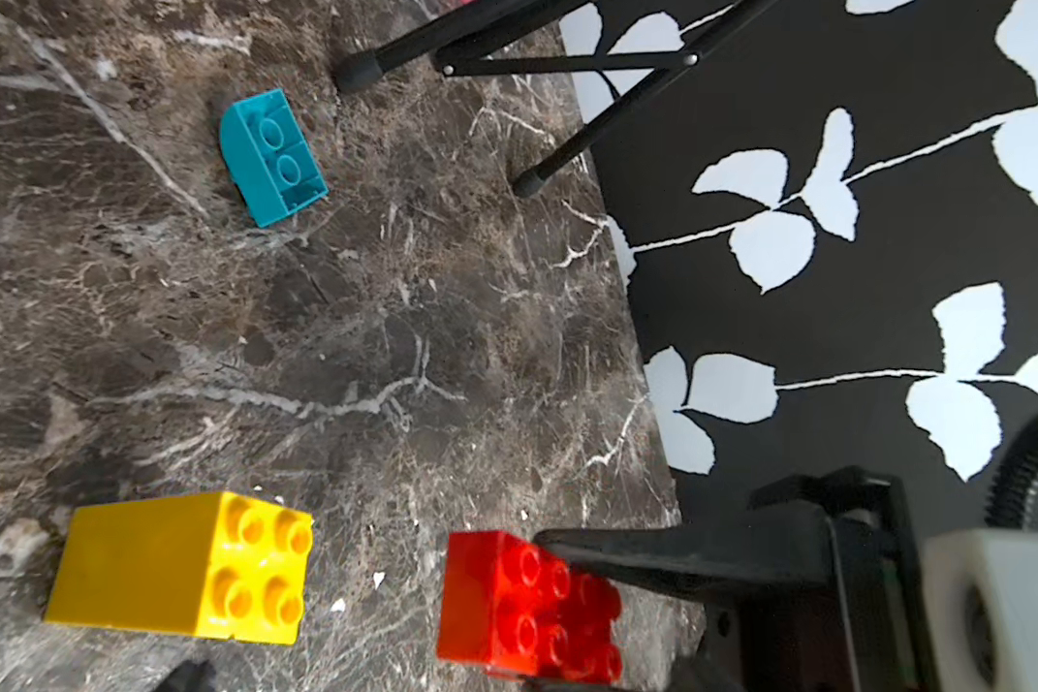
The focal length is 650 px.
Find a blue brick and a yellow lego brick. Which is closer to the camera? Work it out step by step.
Blue brick: at (277, 177), depth ≈ 28.3 cm
Yellow lego brick: at (193, 565), depth ≈ 16.0 cm
Depths: 16.0 < 28.3
Answer: yellow lego brick
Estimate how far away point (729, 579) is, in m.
0.184
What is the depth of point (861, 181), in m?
0.645
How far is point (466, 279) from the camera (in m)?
0.437
